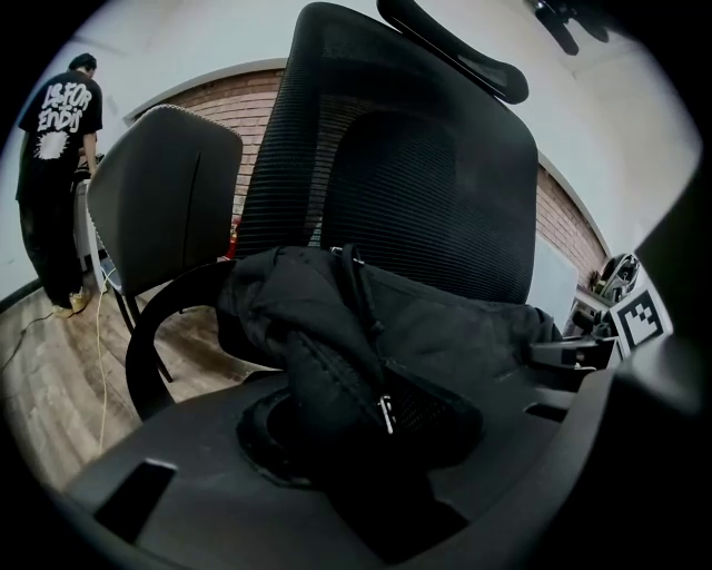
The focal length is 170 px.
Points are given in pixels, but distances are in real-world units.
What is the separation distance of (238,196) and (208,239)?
1.876 feet

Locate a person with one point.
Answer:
(50, 189)

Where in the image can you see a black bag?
(444, 334)

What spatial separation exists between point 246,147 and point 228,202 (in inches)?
23.88

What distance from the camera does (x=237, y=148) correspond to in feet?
1.077

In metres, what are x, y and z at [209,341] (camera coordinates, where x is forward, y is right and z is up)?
(0.622, -0.683, -0.274)

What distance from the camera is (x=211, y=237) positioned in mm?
411

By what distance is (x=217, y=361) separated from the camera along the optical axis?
0.550 m

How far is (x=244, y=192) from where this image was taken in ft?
2.538

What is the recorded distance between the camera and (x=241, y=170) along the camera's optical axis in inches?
28.68

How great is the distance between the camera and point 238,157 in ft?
1.160

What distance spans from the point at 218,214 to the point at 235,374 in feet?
1.917

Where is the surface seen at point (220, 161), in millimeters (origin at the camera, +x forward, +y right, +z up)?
(300, -338, 306)

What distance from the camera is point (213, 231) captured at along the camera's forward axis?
1.323 feet

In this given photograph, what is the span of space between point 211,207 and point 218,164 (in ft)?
0.389

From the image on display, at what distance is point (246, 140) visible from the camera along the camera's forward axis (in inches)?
26.14

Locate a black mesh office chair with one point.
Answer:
(422,167)
